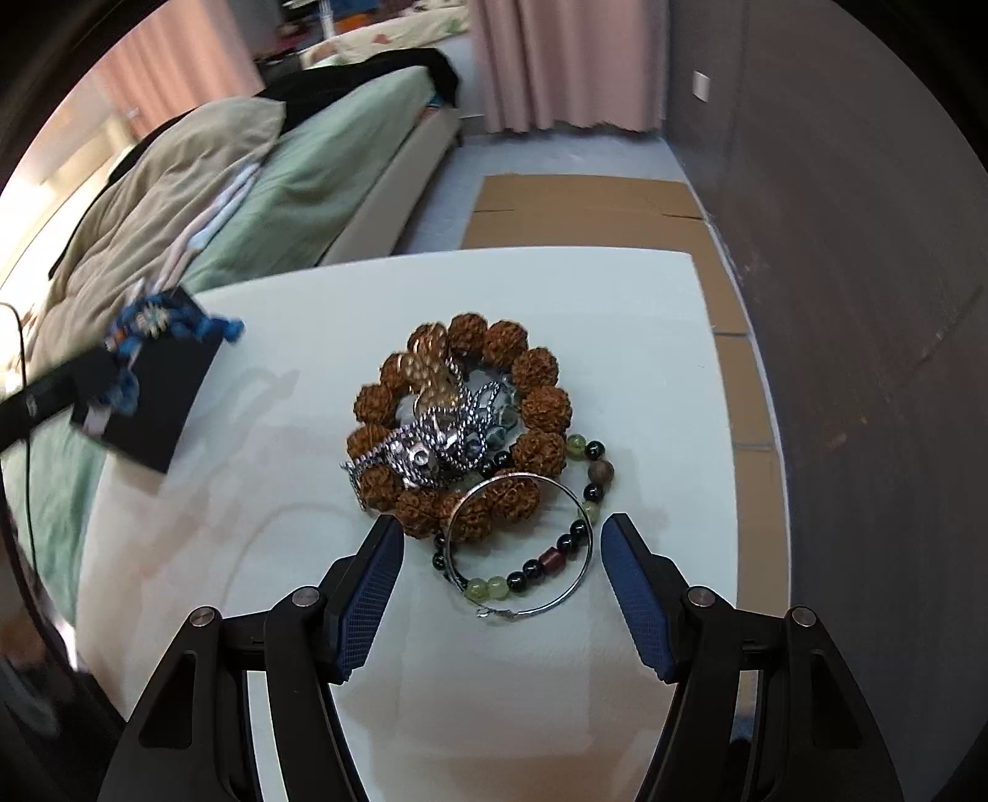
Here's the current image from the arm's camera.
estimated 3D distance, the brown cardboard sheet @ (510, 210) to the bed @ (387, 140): 16.5 inches
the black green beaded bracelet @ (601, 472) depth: 5.4 inches
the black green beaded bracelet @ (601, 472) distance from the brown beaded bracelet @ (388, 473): 3.1 inches
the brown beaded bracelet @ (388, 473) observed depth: 5.4 inches
